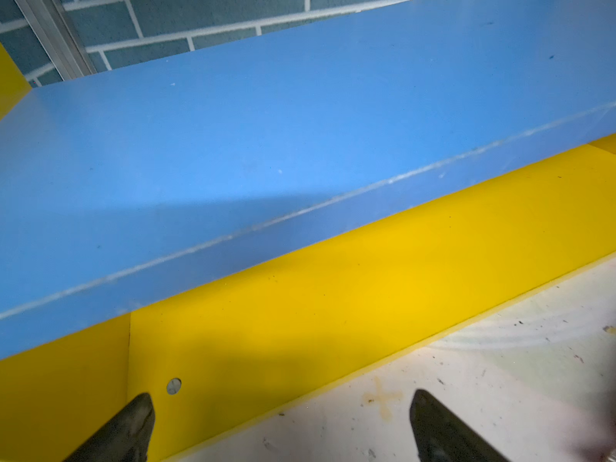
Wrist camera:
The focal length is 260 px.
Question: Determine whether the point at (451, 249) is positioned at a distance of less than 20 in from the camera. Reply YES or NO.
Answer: YES

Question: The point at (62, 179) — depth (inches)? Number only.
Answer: 4

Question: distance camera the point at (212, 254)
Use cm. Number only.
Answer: 7

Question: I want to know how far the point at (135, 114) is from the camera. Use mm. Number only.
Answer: 127

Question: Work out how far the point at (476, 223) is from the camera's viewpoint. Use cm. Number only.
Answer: 25

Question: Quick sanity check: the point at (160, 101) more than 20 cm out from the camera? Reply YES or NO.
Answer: NO

